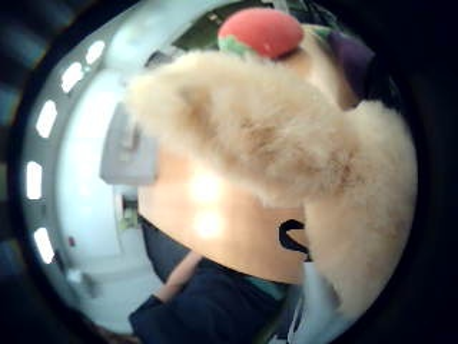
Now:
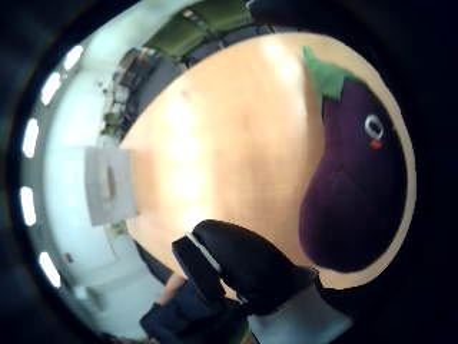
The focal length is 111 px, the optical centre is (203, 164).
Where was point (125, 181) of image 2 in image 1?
[151, 138]
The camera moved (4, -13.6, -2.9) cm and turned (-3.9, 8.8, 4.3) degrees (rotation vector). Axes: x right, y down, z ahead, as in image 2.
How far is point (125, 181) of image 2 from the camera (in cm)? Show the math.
Match in image 1: (151, 138)
Lens distortion: too large to triangulate
Depth by eye ≈ 30.0 cm
